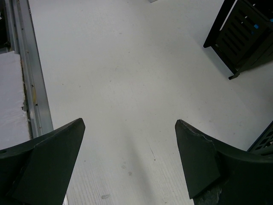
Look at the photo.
The forward distance from the fingertips along the approach axis to the metal rail at (25, 64) is 23.3 cm.
Measured left/right from the fingertips, the metal rail at (25, 64) sits 25.4 cm left.
